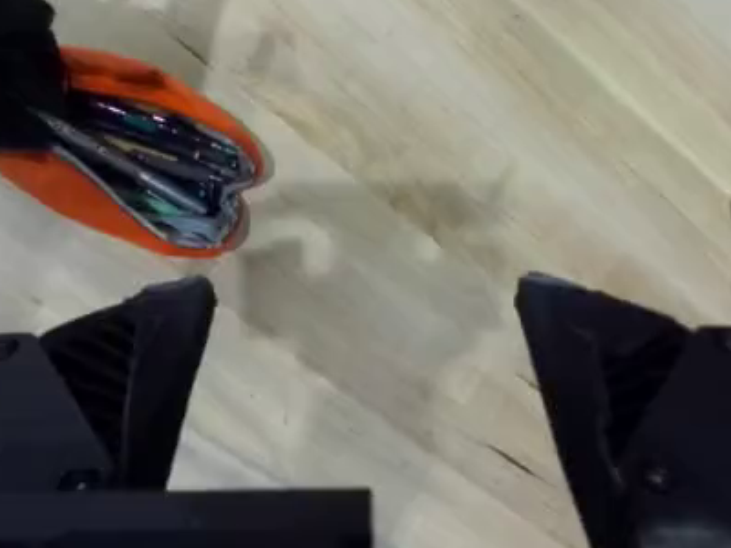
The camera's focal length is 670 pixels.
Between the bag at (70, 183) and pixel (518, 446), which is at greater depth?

pixel (518, 446)

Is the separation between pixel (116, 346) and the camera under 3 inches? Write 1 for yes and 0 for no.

0

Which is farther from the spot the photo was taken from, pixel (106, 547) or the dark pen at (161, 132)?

dark pen at (161, 132)

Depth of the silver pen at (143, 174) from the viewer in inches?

17.3

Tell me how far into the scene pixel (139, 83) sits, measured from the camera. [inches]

15.4

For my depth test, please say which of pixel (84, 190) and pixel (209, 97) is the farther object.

pixel (209, 97)

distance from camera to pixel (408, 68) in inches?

19.7

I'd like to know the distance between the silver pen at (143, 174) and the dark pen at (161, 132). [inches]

1.2

